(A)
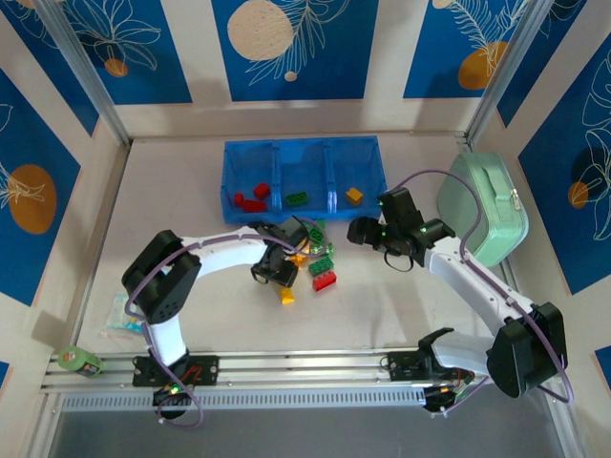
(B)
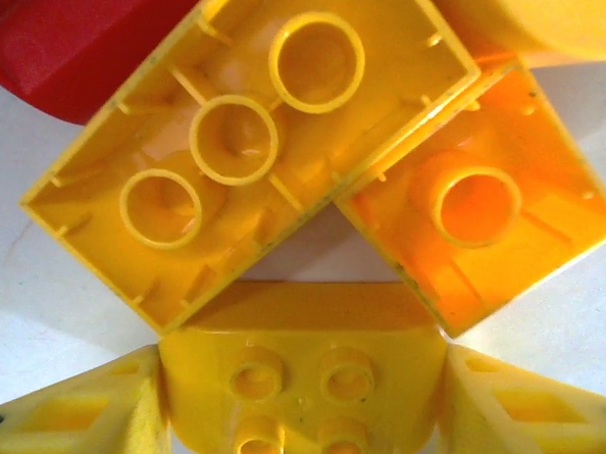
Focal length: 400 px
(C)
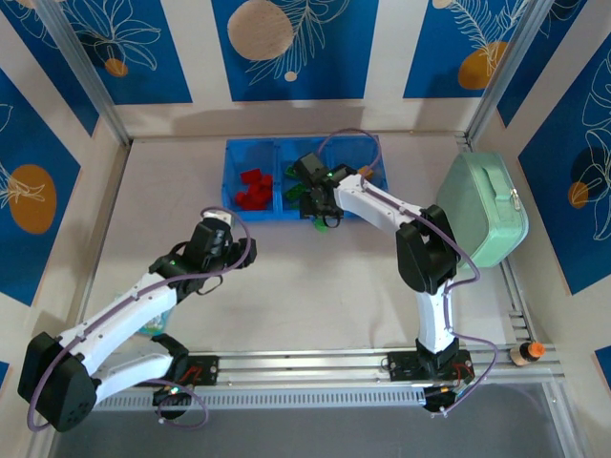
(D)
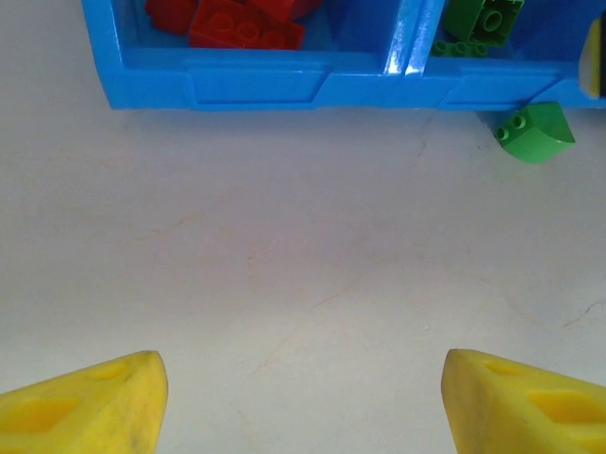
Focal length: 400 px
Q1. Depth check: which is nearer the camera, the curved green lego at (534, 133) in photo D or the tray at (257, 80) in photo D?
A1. the tray

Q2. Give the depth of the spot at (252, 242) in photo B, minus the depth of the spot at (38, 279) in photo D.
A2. -0.13 metres

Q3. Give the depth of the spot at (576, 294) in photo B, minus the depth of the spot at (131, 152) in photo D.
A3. -0.14 metres

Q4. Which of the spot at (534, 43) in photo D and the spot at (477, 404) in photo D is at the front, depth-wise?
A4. the spot at (477, 404) in photo D

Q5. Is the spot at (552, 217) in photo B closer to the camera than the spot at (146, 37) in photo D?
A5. yes

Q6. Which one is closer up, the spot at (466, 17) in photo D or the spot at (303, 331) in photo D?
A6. the spot at (303, 331) in photo D

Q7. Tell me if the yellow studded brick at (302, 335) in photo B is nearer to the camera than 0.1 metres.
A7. yes

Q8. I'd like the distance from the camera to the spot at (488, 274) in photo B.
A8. 0.06 metres

